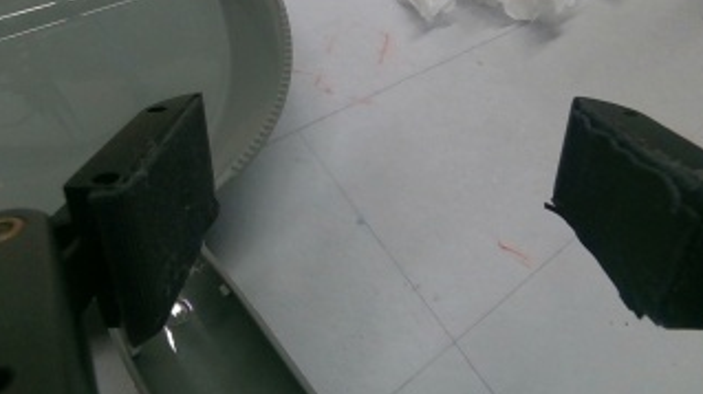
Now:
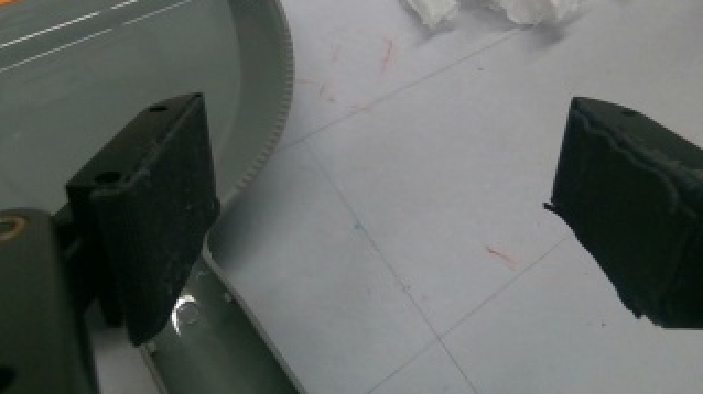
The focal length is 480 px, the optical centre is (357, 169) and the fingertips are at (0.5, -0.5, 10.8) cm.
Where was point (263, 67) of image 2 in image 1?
[256, 53]
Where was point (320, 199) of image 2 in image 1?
[319, 192]
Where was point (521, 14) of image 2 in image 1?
[517, 9]
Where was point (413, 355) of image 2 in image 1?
[427, 361]
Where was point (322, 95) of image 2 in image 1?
[318, 86]
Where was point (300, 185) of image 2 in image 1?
[297, 178]
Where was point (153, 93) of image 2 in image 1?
[133, 80]
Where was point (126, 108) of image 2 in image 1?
[103, 96]
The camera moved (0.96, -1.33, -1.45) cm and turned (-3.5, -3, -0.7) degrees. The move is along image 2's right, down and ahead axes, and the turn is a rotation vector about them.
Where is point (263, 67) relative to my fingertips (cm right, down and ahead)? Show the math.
Match in image 1: (256, 53)
Lens distortion: small
With the camera's turn undone = (256, 53) rotated by (3.5, 3, 0.7) degrees = (282, 22)
Shift in y = 22 − 67 = -45 px
Pixels from centre = 22 − 169 = -147 px
Depth = (focal length × move down − pixels from centre × move ahead) ÷ shift = (480 × (-1.33) − (-147) × (-1.45)) ÷ (-45) = (-638.4 − 213.15) ÷ (-45) = -851.55 ÷ (-45) = 18.9 cm
Right of the camera = (x − centre x) × depth ÷ focal length = (263 − 357) × 18.9 ÷ 480 = -3.7 cm
Down from the camera = (y − centre y) × depth ÷ focal length = (67 − 169) × 18.9 ÷ 480 = -4.0 cm
From the fingertips = (right, down, depth) − fingertips = (-3.7, -4.0, 18.9) − (0.5, -0.5, 10.8) = (-4.2, -3.5, 8.1) cm
Is that point where the fingertips would close? no
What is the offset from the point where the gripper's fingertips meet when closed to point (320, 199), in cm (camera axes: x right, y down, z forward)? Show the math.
Match in image 1: (319, 192)
Lens distortion: small
With the camera's turn undone = (319, 192) rotated by (3.5, 3, 0.7) degrees = (344, 162)
Shift in y = 162 − 199 = -37 px
Pixels from centre = 162 − 169 = -7 px
Depth = (focal length × move down − pixels from centre × move ahead) ÷ shift = (480 × (-1.33) − (-7) × (-1.45)) ÷ (-37) = (-638.4 − 10.15) ÷ (-37) = -648.55 ÷ (-37) = 17.5 cm
Right of the camera = (x − centre x) × depth ÷ focal length = (320 − 357) × 17.5 ÷ 480 = -1.3 cm
Down from the camera = (y − centre y) × depth ÷ focal length = (199 − 169) × 17.5 ÷ 480 = 1.1 cm
From the fingertips = (right, down, depth) − fingertips = (-1.3, 1.1, 17.5) − (0.5, -0.5, 10.8) = (-1.8, 1.6, 6.7) cm
Is that point where the fingertips would close? no
